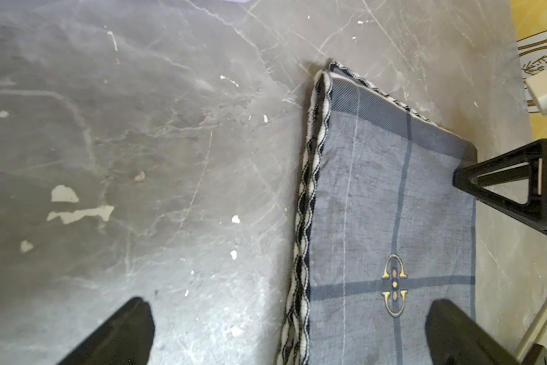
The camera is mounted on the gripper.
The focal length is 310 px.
Q: Please estimate how far the cloth at (384, 218) lies ahead of the gripper tips along its pointing axis.
A: About 0.127 meters along the axis.
Q: Is the cloth at (384, 218) leftward or rightward of the gripper?
A: From what I can see, right.
